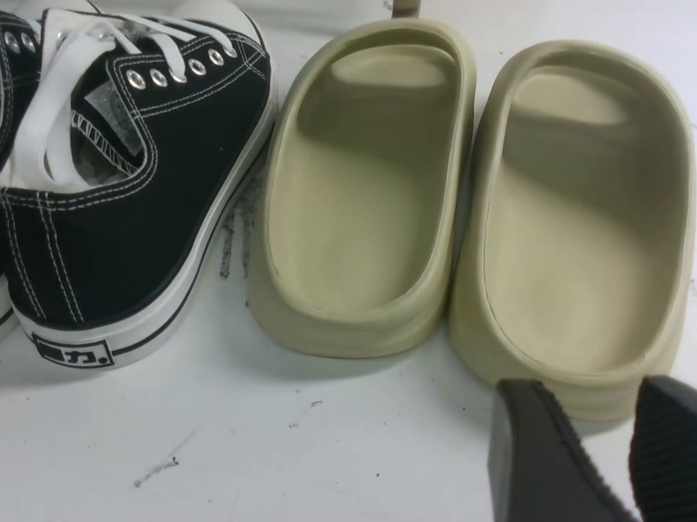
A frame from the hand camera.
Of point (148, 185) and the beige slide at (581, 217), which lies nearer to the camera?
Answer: point (148, 185)
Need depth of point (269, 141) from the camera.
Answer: 39.7 cm
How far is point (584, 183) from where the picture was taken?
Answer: 37.0 cm
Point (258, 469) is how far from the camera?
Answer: 29.8 cm
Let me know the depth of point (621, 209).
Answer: 36.0 cm
